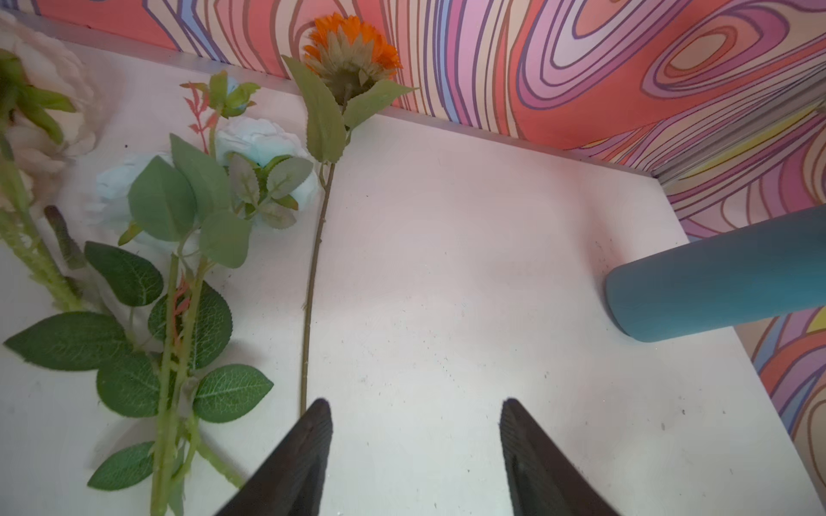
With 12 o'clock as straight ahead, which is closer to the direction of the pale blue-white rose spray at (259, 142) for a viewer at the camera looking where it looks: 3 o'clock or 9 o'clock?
9 o'clock
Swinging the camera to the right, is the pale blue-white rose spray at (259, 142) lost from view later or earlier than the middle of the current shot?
earlier
